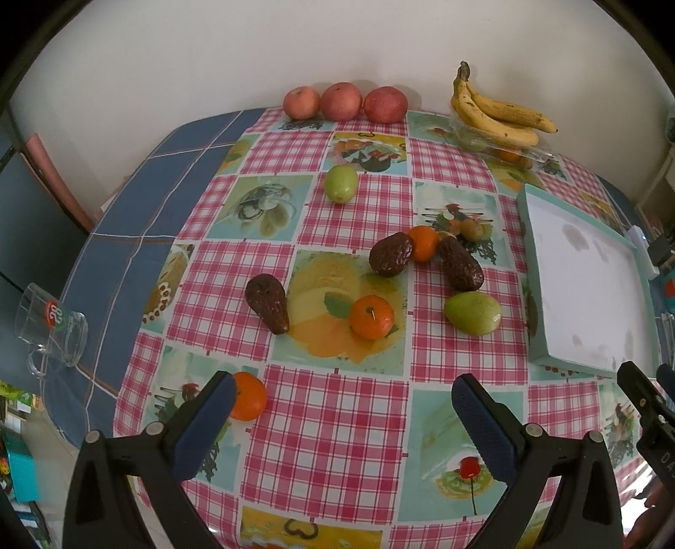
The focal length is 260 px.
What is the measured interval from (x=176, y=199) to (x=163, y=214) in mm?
31

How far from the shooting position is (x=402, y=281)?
24.0 centimetres

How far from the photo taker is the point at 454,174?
301mm

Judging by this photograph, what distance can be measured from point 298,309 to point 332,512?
0.178 m

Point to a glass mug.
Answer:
(52, 327)

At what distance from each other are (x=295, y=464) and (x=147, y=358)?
187 mm

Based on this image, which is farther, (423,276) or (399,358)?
(423,276)

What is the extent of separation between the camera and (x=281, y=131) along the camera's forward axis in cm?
37.4

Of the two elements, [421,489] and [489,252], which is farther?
[489,252]

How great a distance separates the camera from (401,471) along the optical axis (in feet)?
0.539

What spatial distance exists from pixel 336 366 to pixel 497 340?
0.151 meters

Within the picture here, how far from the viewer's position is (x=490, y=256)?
0.815 ft

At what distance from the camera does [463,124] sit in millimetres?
291

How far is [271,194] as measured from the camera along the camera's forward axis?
30.1cm

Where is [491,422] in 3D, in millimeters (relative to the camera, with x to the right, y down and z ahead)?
(50, 42, 68)

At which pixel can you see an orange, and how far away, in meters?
[248,395], 0.173 meters

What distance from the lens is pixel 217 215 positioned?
292mm

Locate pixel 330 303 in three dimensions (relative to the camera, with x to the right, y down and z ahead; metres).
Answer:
(-0.009, 0.006, 0.233)

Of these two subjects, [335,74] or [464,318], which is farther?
[335,74]
